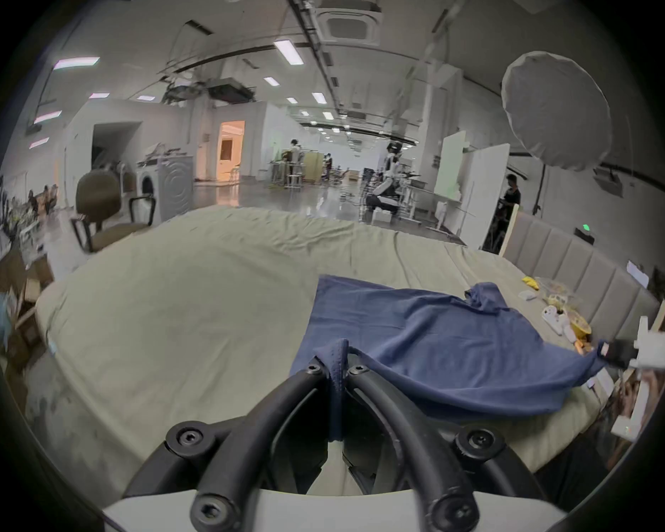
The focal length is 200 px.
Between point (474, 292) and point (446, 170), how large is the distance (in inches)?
166.61

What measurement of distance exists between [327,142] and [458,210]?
5.367 meters

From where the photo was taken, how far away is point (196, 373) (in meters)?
0.220

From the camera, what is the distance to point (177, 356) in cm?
23.3

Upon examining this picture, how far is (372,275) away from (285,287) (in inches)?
9.75

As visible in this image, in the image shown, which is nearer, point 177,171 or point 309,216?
point 309,216

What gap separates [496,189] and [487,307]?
2739 millimetres

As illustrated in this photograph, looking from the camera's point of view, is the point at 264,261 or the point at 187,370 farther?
the point at 264,261

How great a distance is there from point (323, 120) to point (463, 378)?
8.531 metres

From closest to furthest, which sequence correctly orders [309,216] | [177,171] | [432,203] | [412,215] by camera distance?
[309,216]
[177,171]
[412,215]
[432,203]

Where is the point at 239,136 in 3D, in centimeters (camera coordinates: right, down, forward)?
(-335.5, -466.7, 588.1)

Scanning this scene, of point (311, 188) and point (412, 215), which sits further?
point (311, 188)

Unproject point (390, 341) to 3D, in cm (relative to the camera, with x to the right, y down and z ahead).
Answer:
(10.3, 13.5, 33.8)

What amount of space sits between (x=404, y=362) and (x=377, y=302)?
0.164 meters

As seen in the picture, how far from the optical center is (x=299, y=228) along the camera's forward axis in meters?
0.848

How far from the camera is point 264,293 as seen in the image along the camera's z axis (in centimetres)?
41.5

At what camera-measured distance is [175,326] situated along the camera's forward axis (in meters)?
0.281

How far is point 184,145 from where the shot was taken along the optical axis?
5042mm

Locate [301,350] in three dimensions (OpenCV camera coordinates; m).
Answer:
(-0.049, 0.133, 0.299)

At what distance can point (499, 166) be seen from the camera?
2012mm

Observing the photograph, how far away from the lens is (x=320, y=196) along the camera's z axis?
16.612 ft

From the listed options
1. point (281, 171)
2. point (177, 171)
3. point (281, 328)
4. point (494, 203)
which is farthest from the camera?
point (281, 171)

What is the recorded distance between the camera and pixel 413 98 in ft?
16.611
